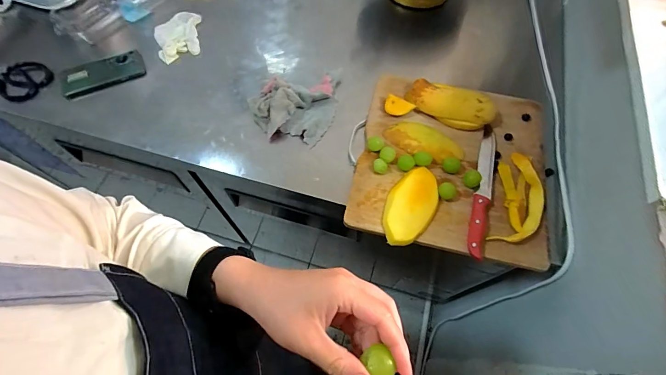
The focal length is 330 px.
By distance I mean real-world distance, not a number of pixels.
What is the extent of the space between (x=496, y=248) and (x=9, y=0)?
3.998 ft

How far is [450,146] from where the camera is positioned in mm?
599

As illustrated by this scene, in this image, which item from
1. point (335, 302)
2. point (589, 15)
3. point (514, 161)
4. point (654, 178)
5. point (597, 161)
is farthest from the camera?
point (589, 15)

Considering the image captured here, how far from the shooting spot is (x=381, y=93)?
2.196 feet

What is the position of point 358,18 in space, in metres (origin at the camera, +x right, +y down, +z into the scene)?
(0.071, -0.472, 0.914)

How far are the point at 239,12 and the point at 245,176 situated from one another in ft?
1.507

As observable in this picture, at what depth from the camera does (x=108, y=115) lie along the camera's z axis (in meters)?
0.680

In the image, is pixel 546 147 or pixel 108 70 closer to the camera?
pixel 546 147

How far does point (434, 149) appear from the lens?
605mm

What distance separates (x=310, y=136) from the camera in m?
0.647

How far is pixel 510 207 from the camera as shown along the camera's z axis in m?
0.568

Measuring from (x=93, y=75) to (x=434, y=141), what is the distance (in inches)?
28.86

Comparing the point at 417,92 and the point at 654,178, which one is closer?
the point at 654,178

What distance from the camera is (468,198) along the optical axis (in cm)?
57.6

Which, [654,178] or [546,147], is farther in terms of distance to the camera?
[546,147]

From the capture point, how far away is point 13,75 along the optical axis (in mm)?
699

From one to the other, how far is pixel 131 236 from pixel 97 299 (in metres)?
0.116

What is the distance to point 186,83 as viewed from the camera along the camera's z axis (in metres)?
0.724

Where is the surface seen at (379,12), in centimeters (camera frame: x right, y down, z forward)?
(13.1, -49.7, 92.9)

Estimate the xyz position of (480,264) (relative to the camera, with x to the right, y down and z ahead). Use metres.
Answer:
(0.318, 0.166, 0.707)

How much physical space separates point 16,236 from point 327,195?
0.438 metres

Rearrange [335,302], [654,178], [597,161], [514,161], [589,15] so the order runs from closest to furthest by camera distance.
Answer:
[335,302]
[654,178]
[597,161]
[514,161]
[589,15]

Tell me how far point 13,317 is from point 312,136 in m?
0.521
